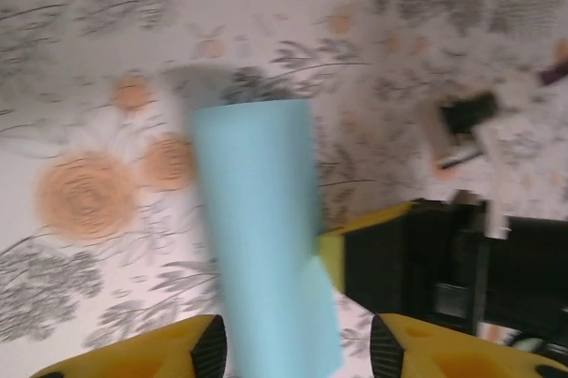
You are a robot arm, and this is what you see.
From the viewpoint of this photo, the turquoise paper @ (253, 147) is 201 mm away.
Relative to where the jaws point in the wrist view, the turquoise paper is 9 mm up.
